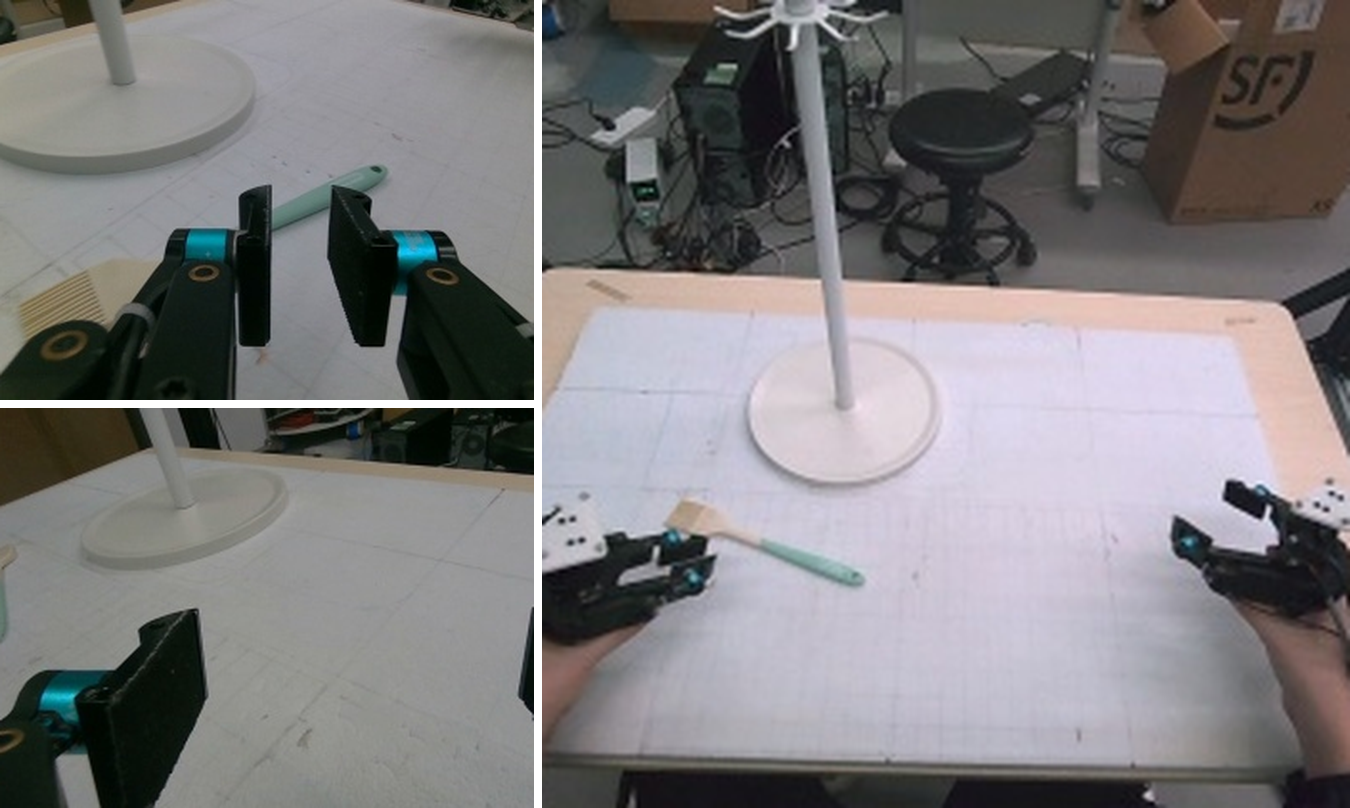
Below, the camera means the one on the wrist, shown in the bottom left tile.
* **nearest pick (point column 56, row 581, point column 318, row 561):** point column 318, row 561
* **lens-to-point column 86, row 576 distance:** 379 mm
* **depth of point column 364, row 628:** 236 mm
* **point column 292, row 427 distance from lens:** 2399 mm
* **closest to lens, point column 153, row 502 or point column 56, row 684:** point column 56, row 684
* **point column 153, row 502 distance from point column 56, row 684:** 424 mm
